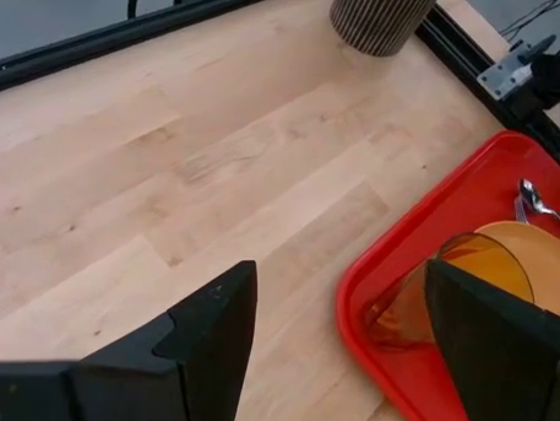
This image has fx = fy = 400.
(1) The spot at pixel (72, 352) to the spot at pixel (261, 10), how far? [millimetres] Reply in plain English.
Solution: A straight line from the spot at pixel (72, 352) to the spot at pixel (261, 10) would be 480 millimetres long.
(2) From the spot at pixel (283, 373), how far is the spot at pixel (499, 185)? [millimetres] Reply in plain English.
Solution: The 3D distance between the spot at pixel (283, 373) and the spot at pixel (499, 185) comes to 397 millimetres.
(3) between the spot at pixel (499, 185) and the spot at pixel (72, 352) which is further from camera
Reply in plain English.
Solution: Looking at the spot at pixel (499, 185) and the spot at pixel (72, 352), the one further back is the spot at pixel (499, 185).
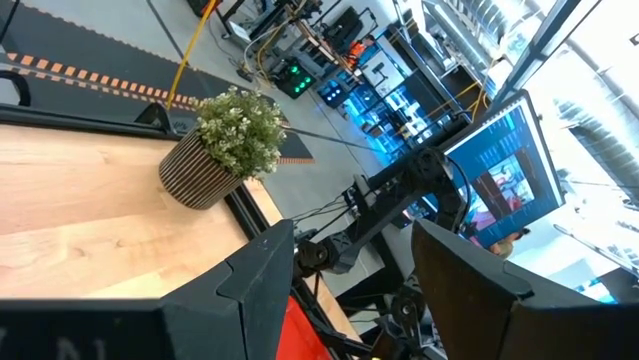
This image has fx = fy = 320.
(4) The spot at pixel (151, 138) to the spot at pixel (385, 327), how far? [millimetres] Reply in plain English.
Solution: A straight line from the spot at pixel (151, 138) to the spot at pixel (385, 327) would be 547 millimetres long.
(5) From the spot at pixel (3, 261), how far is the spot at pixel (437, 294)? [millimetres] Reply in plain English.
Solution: The 3D distance between the spot at pixel (3, 261) and the spot at pixel (437, 294) comes to 438 millimetres.
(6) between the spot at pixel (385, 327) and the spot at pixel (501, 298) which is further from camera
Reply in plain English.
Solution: Looking at the spot at pixel (385, 327) and the spot at pixel (501, 298), the one further back is the spot at pixel (385, 327).
